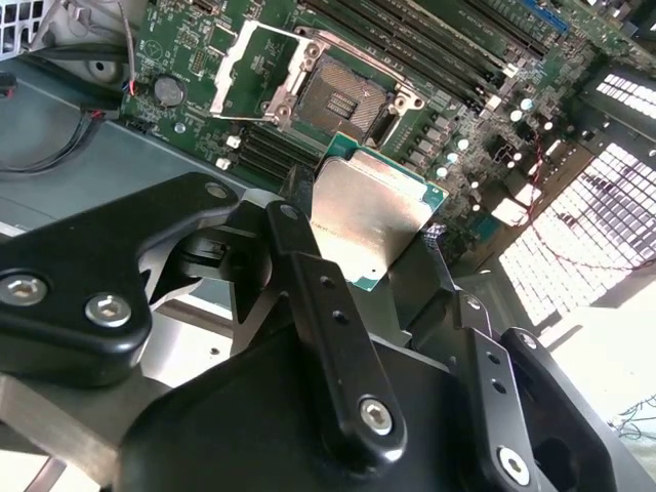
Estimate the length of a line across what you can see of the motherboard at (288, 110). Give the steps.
Actual size: about 32.3 cm
Edge pixels: (122, 110), (562, 110)
Apparent size = 562 - 122 = 440 px
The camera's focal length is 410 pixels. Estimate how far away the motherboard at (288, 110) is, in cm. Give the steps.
Depth = focal length * actual size / apparent size = 410 * 32.3 / 440 = 30.1 cm
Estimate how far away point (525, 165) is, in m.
0.306
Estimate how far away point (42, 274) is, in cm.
6.3
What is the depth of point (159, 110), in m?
0.299
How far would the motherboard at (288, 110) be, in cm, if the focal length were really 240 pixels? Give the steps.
Depth = focal length * actual size / apparent size = 240 * 32.3 / 440 = 17.6 cm
